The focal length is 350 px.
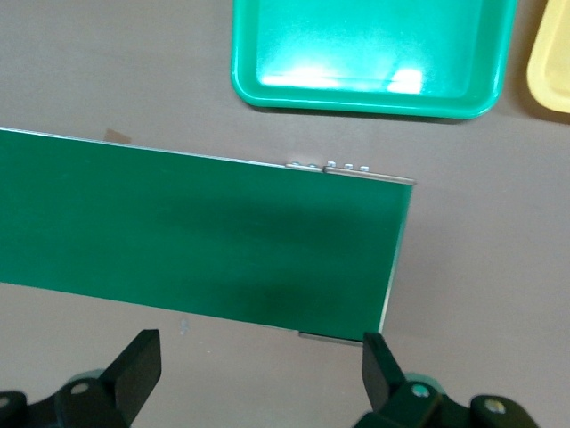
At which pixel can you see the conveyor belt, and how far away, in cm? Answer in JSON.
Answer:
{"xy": [197, 242], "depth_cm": 31.6}

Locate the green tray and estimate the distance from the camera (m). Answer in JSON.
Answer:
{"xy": [365, 53], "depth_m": 0.338}

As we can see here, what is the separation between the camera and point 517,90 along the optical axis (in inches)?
13.11

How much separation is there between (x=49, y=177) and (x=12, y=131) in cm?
5.1

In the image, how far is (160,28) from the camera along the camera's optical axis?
35.0 cm

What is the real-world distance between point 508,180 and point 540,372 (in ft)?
0.738

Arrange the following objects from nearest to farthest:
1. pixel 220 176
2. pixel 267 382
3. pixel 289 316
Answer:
pixel 220 176 < pixel 289 316 < pixel 267 382

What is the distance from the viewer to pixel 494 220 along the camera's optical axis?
0.359 metres

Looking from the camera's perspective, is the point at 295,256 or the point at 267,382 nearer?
the point at 295,256

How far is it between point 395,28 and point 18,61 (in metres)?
0.398

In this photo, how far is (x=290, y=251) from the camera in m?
0.311

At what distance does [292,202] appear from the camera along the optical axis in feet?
0.992

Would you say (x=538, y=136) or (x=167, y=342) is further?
(x=167, y=342)

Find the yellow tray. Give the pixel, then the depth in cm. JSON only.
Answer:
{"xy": [552, 62], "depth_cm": 32.5}

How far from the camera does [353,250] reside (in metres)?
0.307

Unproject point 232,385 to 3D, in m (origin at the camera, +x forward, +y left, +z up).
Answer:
(0.423, 0.068, -0.210)

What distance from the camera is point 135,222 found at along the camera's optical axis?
1.038 ft

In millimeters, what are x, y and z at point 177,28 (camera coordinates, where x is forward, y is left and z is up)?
(349, 112, 190)

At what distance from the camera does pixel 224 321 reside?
1.337 ft

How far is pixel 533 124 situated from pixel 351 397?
1.178 feet
